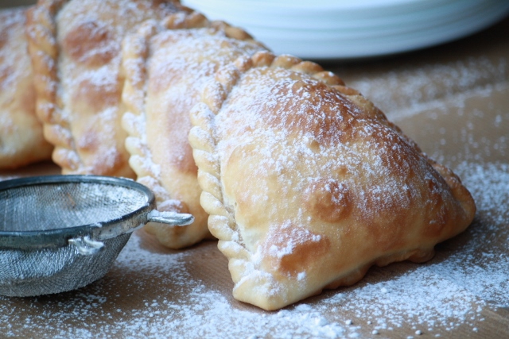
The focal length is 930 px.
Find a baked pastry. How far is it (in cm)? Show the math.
Position in the image: (313, 181)
Edge pixels: (192, 112), (433, 252)
Size in pixels = sqrt((433 - 192)^2 + (252 - 112)^2) = 279 px
Physical size: about 11.9 cm
Distance from the camera = focal length * physical size / size in pixels = 930 * 11.9 / 279 = 39.7 cm
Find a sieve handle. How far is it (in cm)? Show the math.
Position in the image: (170, 217)
Edge pixels: (146, 216), (193, 220)
Size in pixels = sqrt((193 - 146)^2 + (220 - 216)^2) = 47 px
Physical size: about 1.9 cm
Distance from the camera = focal length * physical size / size in pixels = 930 * 1.9 / 47 = 37.6 cm
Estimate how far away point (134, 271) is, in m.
0.417
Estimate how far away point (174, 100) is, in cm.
45.1
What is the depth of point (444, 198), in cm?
41.3
